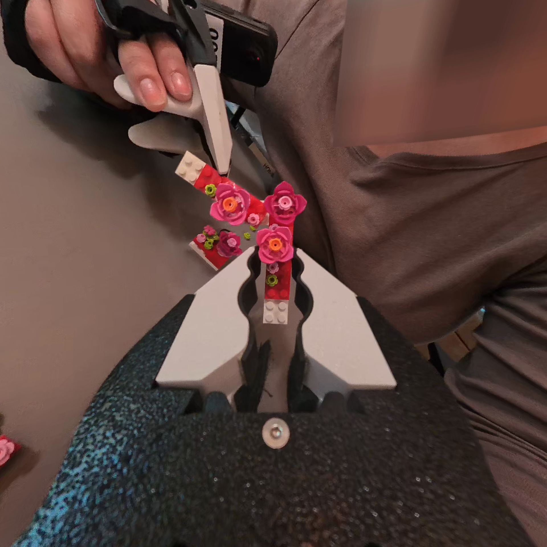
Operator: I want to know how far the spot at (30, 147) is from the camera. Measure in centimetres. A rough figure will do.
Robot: 15 centimetres
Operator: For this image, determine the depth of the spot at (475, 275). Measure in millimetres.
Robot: 247 millimetres
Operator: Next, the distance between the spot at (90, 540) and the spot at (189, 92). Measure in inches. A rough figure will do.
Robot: 7 inches
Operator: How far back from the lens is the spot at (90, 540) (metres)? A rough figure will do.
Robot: 0.04 metres
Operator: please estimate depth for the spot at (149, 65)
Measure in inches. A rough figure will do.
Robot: 5 inches
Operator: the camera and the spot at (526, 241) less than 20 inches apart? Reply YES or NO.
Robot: YES
